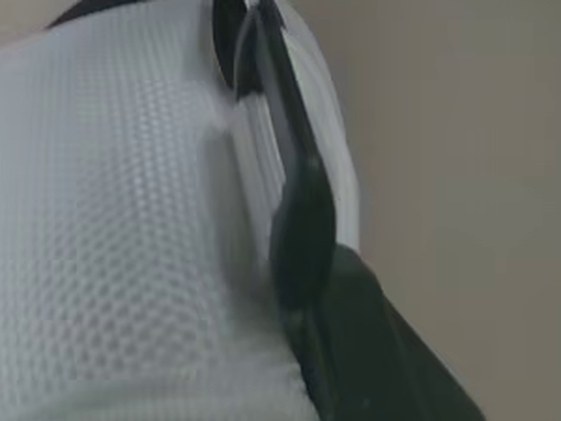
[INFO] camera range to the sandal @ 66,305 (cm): 7
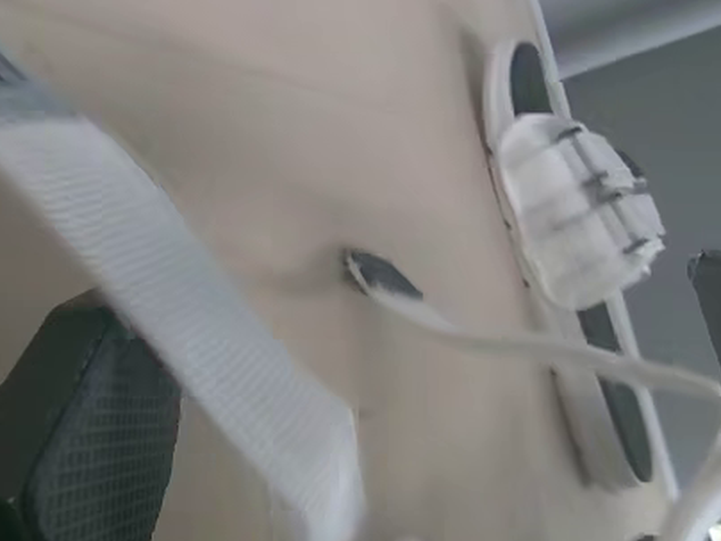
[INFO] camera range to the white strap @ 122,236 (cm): 8
